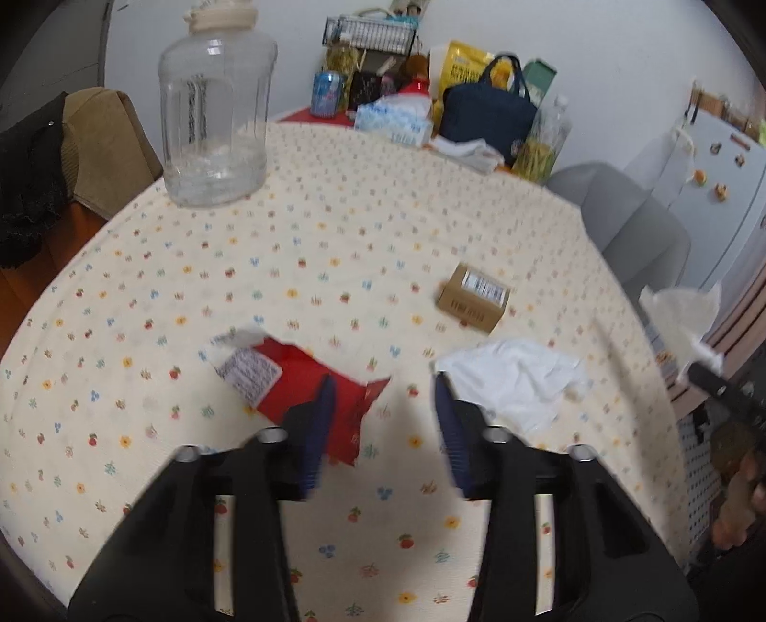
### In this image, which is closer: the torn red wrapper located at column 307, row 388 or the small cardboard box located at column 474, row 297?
The torn red wrapper

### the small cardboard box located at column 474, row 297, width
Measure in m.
0.048 metres

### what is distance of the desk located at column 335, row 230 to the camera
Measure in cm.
25.9 centimetres

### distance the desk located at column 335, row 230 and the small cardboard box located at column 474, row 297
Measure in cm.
13.7 centimetres

